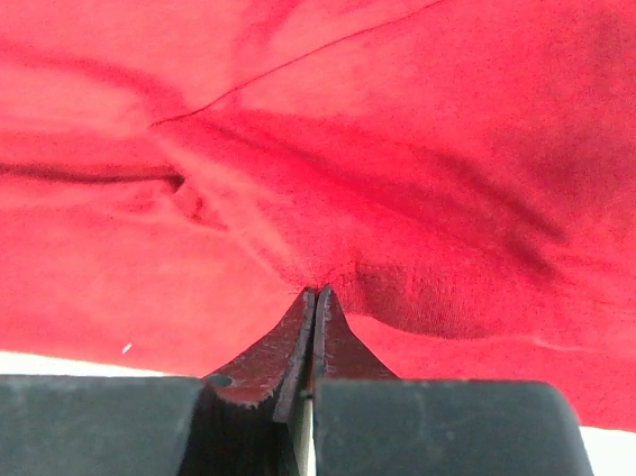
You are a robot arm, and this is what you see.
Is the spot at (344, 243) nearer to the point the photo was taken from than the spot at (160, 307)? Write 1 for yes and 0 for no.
1
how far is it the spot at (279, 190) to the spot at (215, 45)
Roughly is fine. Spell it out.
six centimetres
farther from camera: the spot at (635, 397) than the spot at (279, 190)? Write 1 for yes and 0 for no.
1
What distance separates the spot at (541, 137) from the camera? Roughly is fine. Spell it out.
sixteen centimetres
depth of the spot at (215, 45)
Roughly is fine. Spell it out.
sixteen centimetres
